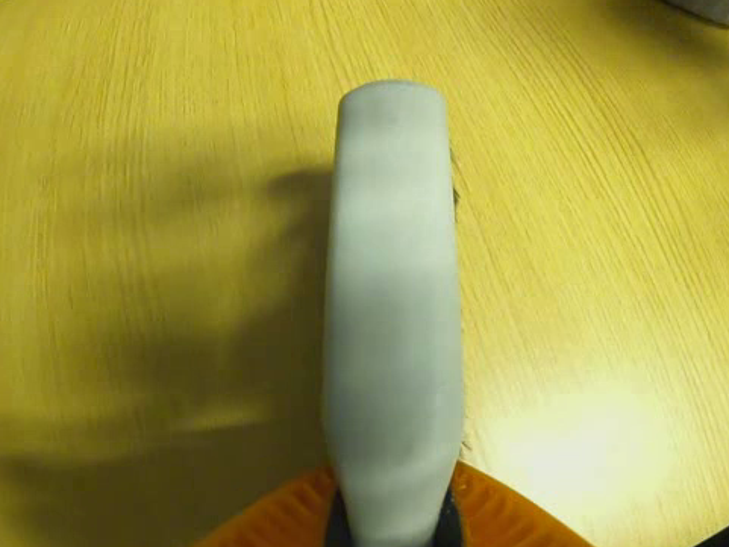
[request] Say the depth of the yellow wooden table at pixel x=99, y=223.
[reply] Approx. 0.209 meters.
[request] Estimate, in the real 3D scene, the distance from the point at x=61, y=531 to the point at x=220, y=9.
[reply] Approx. 0.340 meters.
[request] Find the distance between the white broom at pixel x=390, y=299 and the camera.
[reply] Approx. 0.117 meters.
[request] How far back from the lens is the point at x=372, y=182?
[reply] Approx. 0.128 meters.
[request] What's the depth to the point at x=220, y=9?
[reply] Approx. 0.252 meters.
[request] Hey, which is nearer the camera, the point at x=711, y=76 or the point at x=61, y=531?
[reply] The point at x=61, y=531.
